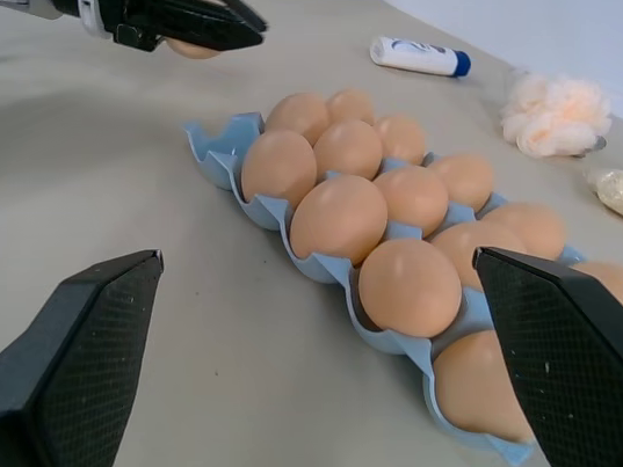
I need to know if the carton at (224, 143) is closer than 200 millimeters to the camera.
No.
